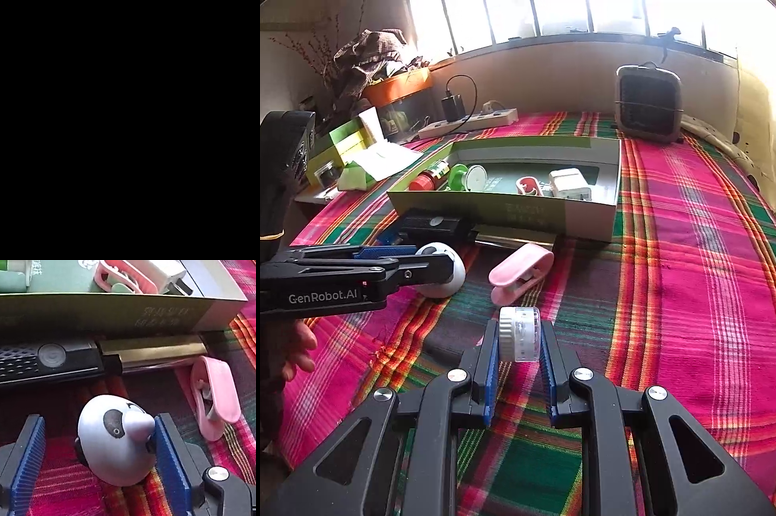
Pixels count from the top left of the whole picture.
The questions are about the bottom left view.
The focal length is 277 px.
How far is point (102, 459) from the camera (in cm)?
10.9
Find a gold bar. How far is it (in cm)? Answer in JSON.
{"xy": [156, 349], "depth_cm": 16.2}
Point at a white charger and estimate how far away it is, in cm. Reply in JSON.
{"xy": [156, 264], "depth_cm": 19.7}
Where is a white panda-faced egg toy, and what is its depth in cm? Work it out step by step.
Location: (115, 439)
Edges: (77, 440), (148, 441)
Apparent span = sqrt((148 - 77)^2 + (441 - 440)^2) = 71 px
Actual span: about 3.0 cm
Depth = focal length * actual span / apparent span = 277 * 3.0 / 71 = 11.7 cm
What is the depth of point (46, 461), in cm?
11.8
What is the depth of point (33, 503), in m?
0.10
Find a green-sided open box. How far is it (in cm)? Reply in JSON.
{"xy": [52, 314], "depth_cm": 14.0}
